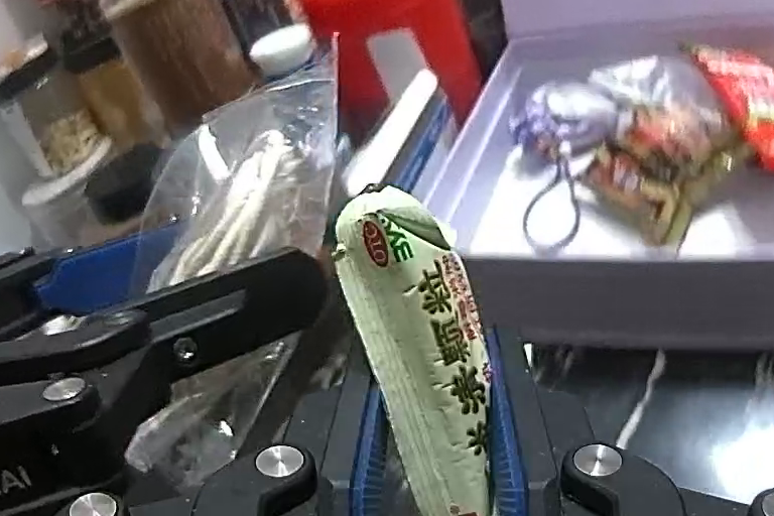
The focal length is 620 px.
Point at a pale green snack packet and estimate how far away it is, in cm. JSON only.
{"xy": [402, 281], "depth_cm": 9.6}
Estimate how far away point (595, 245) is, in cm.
33.3
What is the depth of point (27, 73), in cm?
34.6
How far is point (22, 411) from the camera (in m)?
0.07
